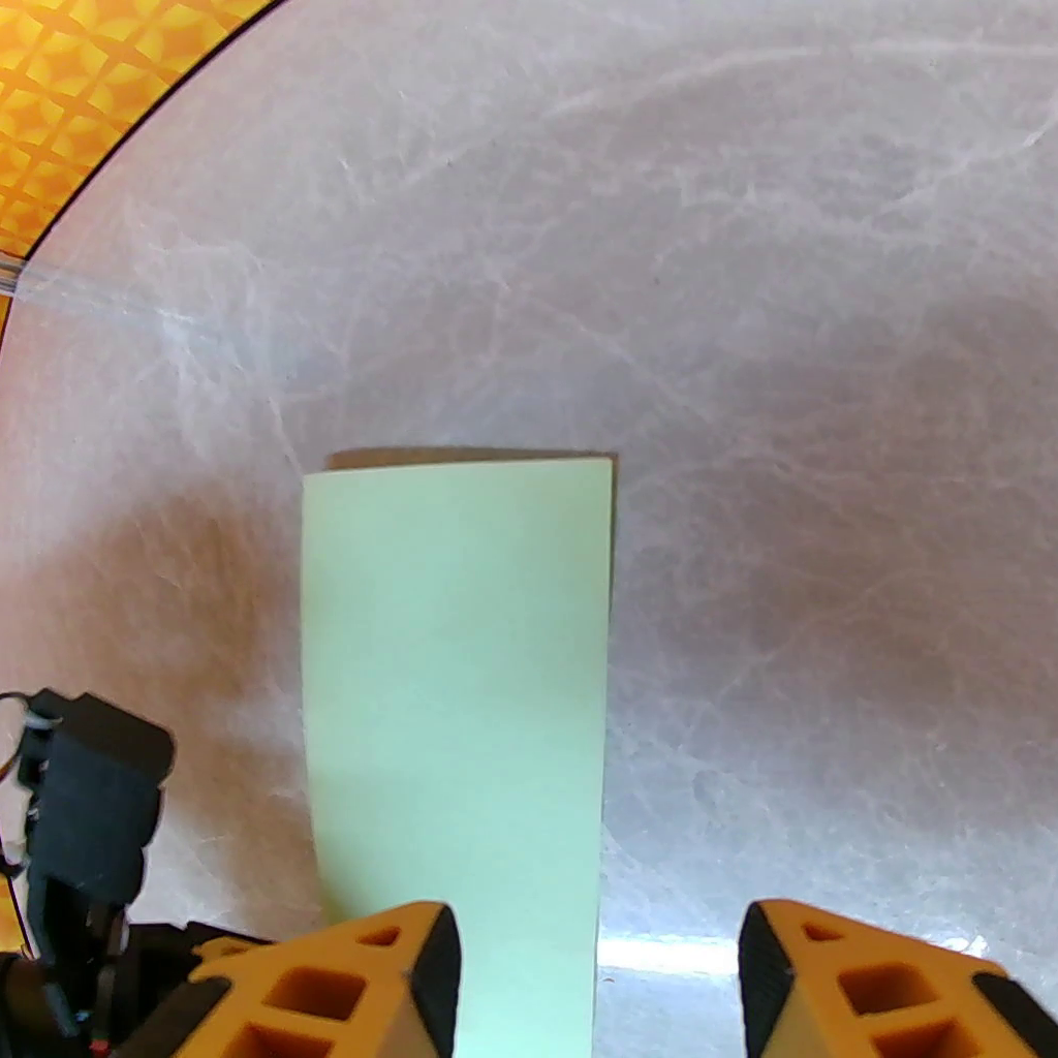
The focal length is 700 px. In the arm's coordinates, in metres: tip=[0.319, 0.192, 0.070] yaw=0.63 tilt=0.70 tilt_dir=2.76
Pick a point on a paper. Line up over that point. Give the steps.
Paper: at (457, 586)
Spot straight below the gripper: (716, 805)
Gap right in the image ≈ -0.071 m
Gap up in the image ≈ 0.054 m
Image right, in the arm's axes = (cos(yaw), sin(yaw)) = (cos(0.63), sin(0.63)) = (0.808, 0.589)
Image up, in the arm's axes = (-sin(yaw), cos(yaw)) = (-0.589, 0.808)
Move = gap right · image right + gap up · image up = -0.071 · (0.808, 0.589) + 0.054 · (-0.589, 0.808) = (-0.089, 0.002) m
Target = tip + move = (0.319, 0.192) + (-0.089, 0.002) = (0.230, 0.194) m
Length of the move = √((-0.089)² + 0.002²) = 0.089 m
Lined up before moving (within 0.02 m)? 0.089 ≥ 0.02, so no
